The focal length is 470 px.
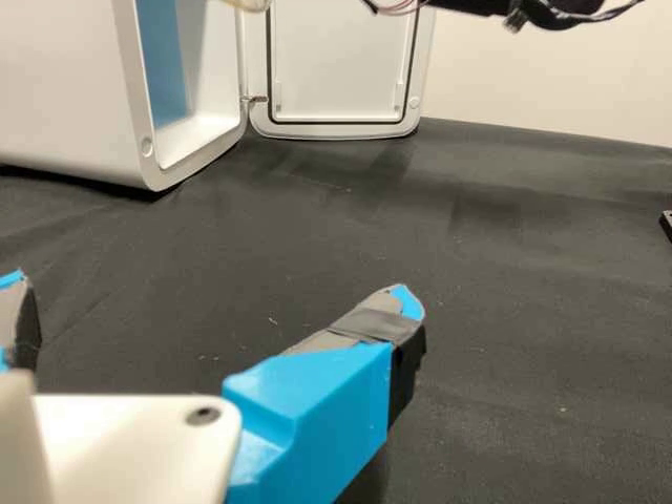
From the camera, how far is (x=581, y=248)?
0.450 metres

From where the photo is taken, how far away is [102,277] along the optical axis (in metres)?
0.344

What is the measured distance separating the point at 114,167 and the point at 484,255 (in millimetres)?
340

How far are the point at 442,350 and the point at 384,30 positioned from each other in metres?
0.503

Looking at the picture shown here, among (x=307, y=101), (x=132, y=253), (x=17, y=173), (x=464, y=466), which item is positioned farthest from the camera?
(x=307, y=101)

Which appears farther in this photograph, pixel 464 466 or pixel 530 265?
pixel 530 265

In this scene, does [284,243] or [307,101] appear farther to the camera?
[307,101]

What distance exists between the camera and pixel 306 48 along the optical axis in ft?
2.094

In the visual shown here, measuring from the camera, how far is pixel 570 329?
34.1cm

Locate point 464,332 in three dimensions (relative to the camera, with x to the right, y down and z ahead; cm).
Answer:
(9.0, 5.4, 32.6)

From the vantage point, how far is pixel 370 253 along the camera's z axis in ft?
1.355

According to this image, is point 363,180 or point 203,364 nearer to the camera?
point 203,364

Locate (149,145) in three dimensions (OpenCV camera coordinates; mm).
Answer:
(-162, -95, 414)

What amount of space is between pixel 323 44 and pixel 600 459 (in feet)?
1.891

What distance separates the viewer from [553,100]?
785mm

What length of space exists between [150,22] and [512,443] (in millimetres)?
598

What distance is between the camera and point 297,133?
67.6cm

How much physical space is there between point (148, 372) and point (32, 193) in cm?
28.7

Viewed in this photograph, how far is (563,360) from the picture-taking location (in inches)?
12.26

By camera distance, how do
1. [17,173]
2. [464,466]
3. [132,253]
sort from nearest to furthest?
[464,466]
[132,253]
[17,173]

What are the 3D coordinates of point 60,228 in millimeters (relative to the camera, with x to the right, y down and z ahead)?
(-231, -21, 400)

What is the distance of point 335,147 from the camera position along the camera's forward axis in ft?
2.190

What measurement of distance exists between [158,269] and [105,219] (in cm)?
10.0
